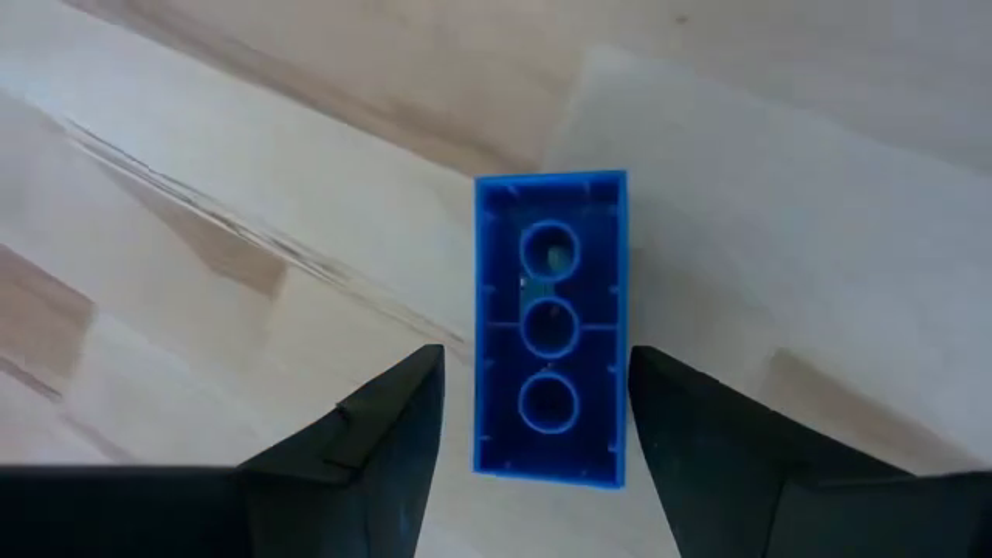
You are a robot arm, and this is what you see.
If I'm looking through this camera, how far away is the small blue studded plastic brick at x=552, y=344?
9.9 centimeters
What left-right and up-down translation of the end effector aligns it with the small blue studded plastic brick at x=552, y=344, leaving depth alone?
0.0 centimeters to the right; 1.1 centimeters up
